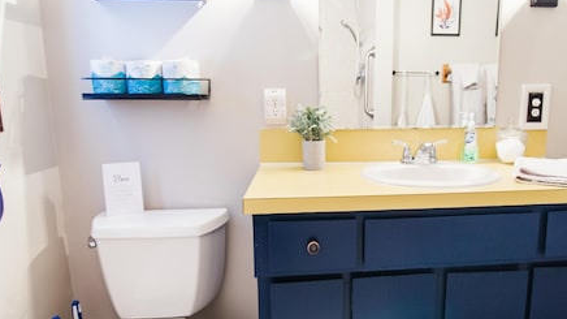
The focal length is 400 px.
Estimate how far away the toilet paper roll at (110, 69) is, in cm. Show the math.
Opposite edges: (90, 68), (125, 68)
True size ≈ 11.4 cm
Apparent size = 125 − 90 = 35 px
Distance = focal length × true size ÷ apparent size = 400 × 11.4 ÷ 35 = 130.3 cm
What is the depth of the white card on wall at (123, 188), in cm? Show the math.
Opposite edges: (123, 162), (123, 214)
True size ≈ 18.5 cm
Apparent size = 214 − 162 = 52 px
Distance = focal length × true size ÷ apparent size = 400 × 18.5 ÷ 52 = 142.3 cm
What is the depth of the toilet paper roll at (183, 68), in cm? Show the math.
Opposite edges: (161, 69), (200, 68)
True size ≈ 13.0 cm
Apparent size = √((200 − 161)² + (69 − 68)²) = 39 px
Distance = focal length × true size ÷ apparent size = 400 × 13.0 ÷ 39 = 133.3 cm
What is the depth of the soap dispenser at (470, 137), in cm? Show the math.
Opposite edges: (470, 112), (470, 163)
True size ≈ 19.5 cm
Apparent size = 163 − 112 = 51 px
Distance = focal length × true size ÷ apparent size = 400 × 19.5 ÷ 51 = 152.9 cm
